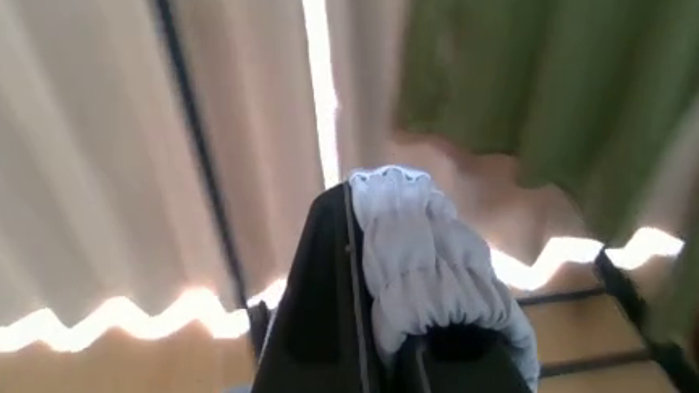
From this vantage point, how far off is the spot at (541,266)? Approx. 1142 mm
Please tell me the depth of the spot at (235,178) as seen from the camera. Approx. 948 mm
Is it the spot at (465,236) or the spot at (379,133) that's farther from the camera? The spot at (379,133)
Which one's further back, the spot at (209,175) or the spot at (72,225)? The spot at (72,225)
